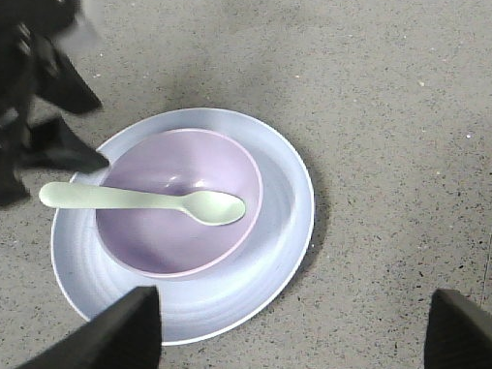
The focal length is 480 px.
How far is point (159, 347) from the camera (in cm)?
11.5
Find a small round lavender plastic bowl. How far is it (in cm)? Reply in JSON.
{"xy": [161, 244], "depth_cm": 40.4}
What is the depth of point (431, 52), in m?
0.51
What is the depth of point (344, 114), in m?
0.48
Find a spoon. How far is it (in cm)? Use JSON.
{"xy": [208, 207], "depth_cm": 40.8}
